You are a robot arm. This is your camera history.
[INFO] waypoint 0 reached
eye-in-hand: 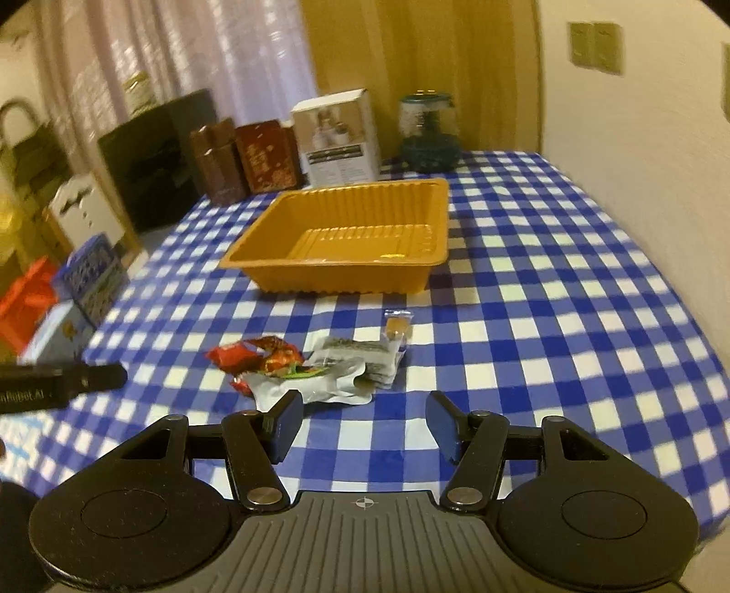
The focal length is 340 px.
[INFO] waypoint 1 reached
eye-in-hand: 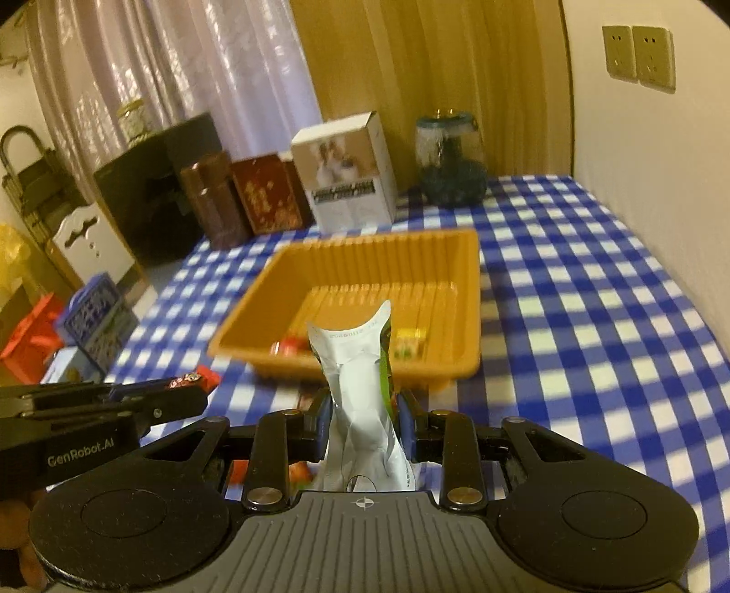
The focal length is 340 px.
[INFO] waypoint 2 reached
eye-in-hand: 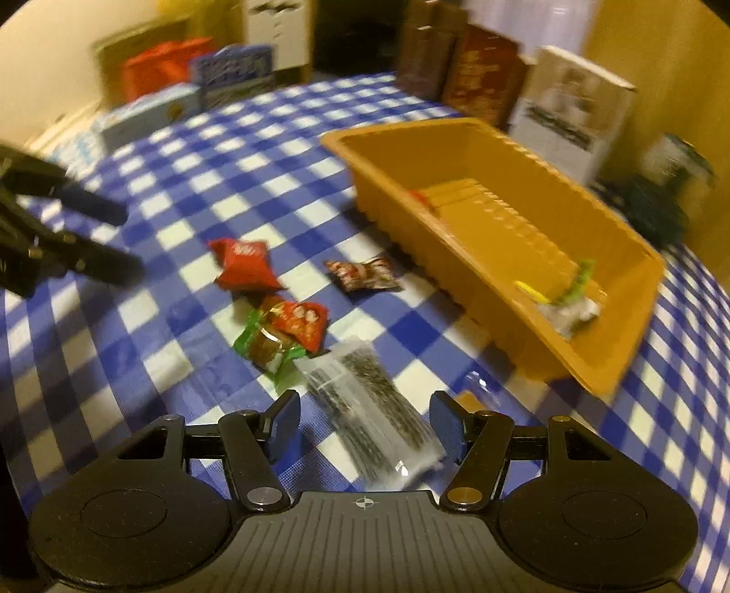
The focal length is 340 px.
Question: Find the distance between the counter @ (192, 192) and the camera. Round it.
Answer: It's roughly 28 centimeters from the lens.

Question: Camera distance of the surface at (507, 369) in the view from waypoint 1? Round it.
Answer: 31 centimeters.

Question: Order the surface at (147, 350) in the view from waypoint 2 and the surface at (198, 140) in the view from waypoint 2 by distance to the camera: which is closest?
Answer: I'd say the surface at (147, 350) in the view from waypoint 2.

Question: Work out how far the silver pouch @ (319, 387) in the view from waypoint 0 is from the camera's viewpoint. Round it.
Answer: Maybe 29 centimeters.

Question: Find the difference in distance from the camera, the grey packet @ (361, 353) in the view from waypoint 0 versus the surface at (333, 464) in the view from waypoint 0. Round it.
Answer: Roughly 5 centimeters farther from the camera.

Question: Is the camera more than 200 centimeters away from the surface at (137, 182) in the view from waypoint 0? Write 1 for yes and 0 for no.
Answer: 0

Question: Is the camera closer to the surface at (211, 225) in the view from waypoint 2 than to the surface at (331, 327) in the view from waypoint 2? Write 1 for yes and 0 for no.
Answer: 0

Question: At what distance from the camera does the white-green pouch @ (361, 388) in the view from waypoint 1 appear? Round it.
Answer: The depth is 14 centimeters.

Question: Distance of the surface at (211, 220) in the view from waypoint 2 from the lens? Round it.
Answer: Maybe 26 centimeters.

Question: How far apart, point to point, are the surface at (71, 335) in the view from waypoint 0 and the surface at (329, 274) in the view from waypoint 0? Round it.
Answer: Around 83 centimeters, point to point.

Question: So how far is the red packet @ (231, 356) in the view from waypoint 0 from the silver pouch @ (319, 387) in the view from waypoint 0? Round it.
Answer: They're about 10 centimeters apart.

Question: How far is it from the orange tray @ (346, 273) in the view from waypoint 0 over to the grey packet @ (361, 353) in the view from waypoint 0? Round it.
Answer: I get 11 centimeters.

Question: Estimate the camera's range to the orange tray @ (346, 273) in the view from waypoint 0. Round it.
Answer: The depth is 38 centimeters.

